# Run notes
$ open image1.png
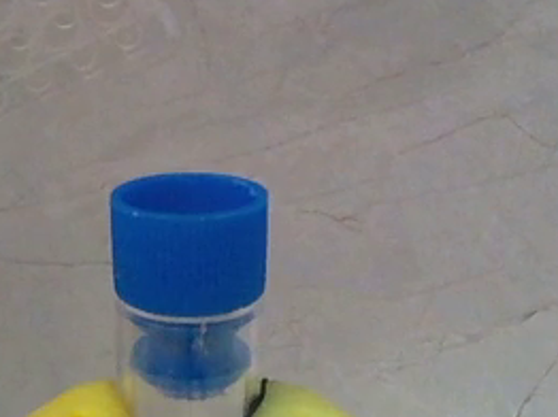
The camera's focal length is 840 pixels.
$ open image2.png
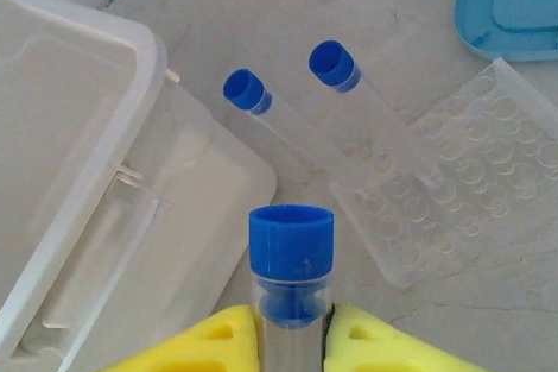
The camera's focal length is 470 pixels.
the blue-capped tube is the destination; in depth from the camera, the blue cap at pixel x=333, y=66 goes closer
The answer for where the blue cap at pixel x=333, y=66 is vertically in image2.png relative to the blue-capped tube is up.
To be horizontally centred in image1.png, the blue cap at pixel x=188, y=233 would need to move right.
